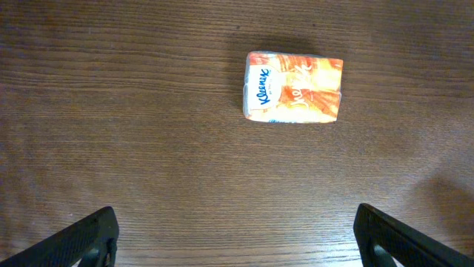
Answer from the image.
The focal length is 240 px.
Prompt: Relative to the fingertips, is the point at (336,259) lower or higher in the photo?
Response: lower

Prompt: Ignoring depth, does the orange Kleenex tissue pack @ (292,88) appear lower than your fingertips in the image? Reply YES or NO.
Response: NO

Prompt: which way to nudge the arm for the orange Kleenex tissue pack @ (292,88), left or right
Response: right

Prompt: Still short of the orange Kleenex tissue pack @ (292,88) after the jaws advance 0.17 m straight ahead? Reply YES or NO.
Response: NO

